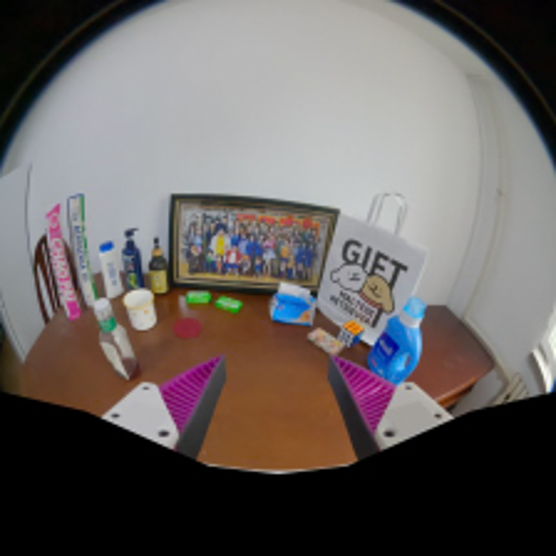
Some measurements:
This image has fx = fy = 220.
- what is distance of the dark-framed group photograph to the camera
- Approx. 749 mm.
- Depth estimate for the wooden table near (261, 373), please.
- Approx. 487 mm.
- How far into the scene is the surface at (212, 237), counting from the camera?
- Approx. 723 mm.
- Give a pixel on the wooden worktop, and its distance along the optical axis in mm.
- (261, 410), 393 mm
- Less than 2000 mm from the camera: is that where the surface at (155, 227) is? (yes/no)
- Yes.
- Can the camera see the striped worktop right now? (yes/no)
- No.
